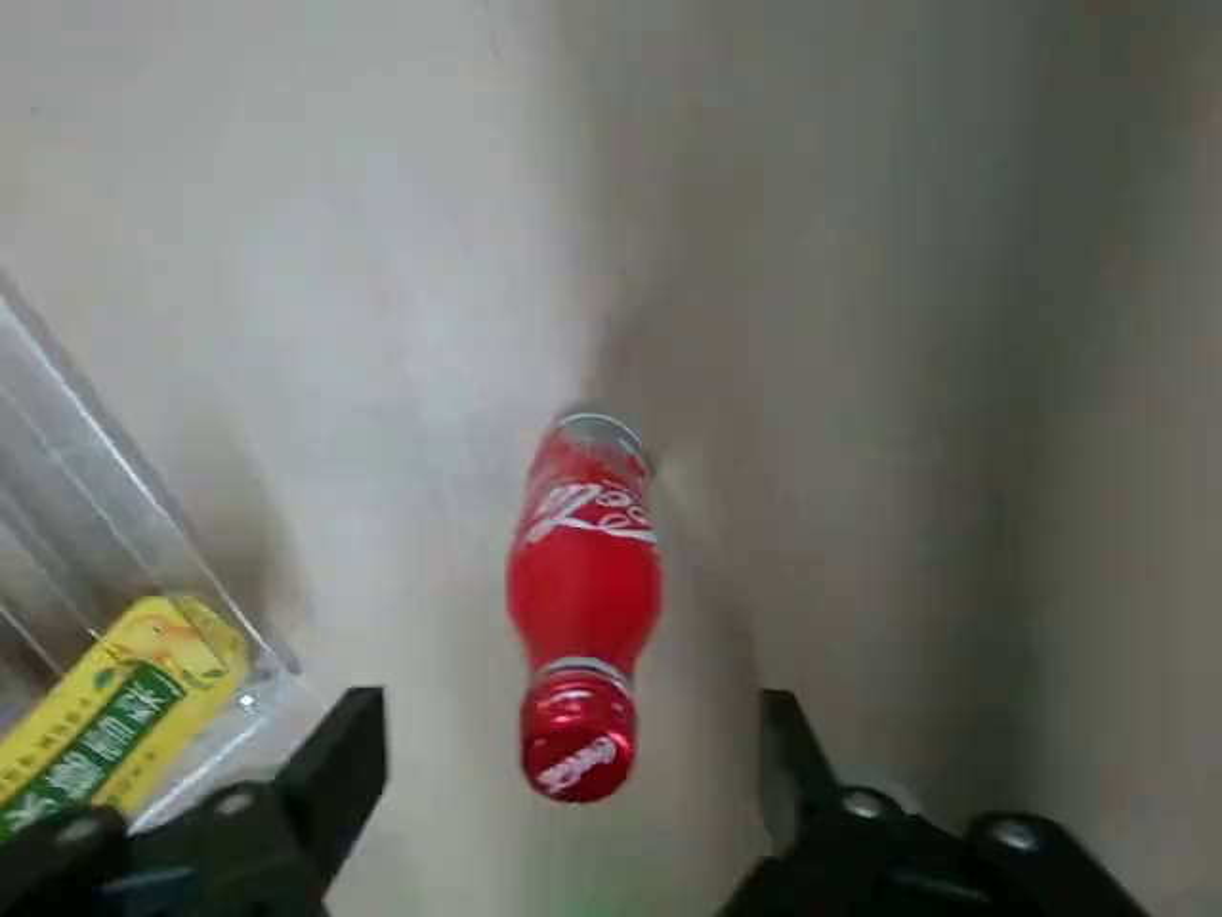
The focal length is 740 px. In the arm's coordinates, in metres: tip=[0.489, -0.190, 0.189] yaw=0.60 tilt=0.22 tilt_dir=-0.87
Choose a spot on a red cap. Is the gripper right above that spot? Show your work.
Red cap: pixel (579, 736)
Where the gripper would land: (585, 549)
Error right in the picture ≈ 0.000 m
Error up in the picture ≈ -0.018 m
Picture right, in the arm's axes = (cos(yaw), sin(yaw)) = (cos(0.60), sin(0.60)) = (0.825, 0.565)
Picture up, in the arm's axes = (-sin(yaw), cos(yaw)) = (-0.565, 0.825)
Move = error right × picture right + error up × picture up = 0.000 × (0.825, 0.565) + (-0.018) × (-0.565, 0.825) = (0.010, -0.015) m
Goal = tip + move = (0.489, -0.190) + (0.010, -0.015) = (0.499, -0.205) m
Distance to move = √(0.010² + (-0.015)²) = 0.018 m
Lined up (within 0.02 m)? 0.018 < 0.02, so yes
